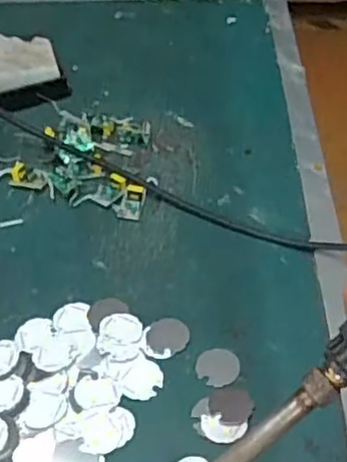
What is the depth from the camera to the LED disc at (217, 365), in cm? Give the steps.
Edge pixels: (195, 367), (240, 367)
True size across the line of sight ≈ 2.6 cm
Size in pixels = 240 − 195 = 45 px
Focal length ≈ 670 px
Depth = focal length × true size ÷ size in pixels = 670 × 2.6 ÷ 45 = 38.7 cm
